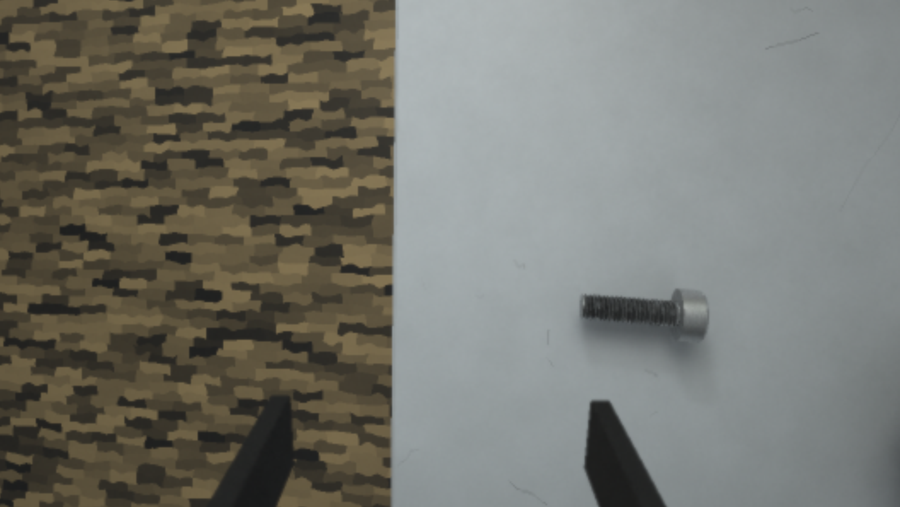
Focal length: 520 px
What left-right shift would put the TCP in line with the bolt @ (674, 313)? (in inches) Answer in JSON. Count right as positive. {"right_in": 3.3}
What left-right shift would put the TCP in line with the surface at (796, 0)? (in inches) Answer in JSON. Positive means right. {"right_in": 5.3}
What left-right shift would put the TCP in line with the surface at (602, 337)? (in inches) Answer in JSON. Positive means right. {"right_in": 2.5}
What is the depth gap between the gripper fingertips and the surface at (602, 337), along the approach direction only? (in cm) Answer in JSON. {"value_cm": 7.2}
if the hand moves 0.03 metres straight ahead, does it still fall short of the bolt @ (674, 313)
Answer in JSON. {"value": true}
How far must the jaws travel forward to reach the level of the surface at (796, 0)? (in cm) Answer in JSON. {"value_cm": 9.4}
